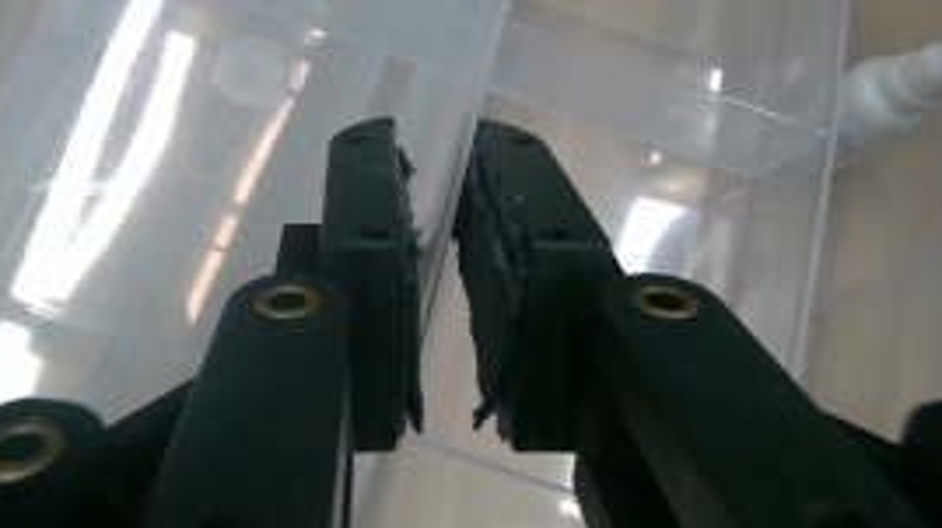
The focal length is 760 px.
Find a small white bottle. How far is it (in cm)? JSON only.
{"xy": [898, 85], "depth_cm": 25.2}
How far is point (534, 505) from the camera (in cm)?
26.6
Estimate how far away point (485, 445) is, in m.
0.270
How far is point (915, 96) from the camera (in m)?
0.249
